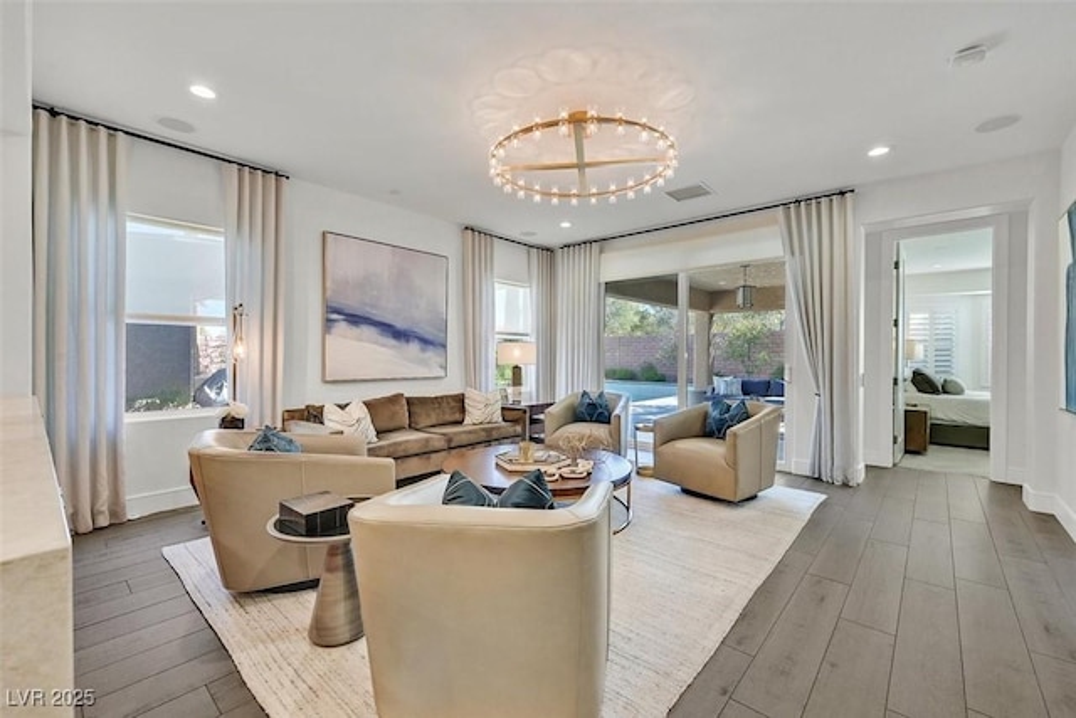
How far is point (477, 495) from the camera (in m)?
1.538
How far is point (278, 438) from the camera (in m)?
2.484
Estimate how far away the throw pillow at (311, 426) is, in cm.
345.6
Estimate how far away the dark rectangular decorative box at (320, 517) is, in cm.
193.9
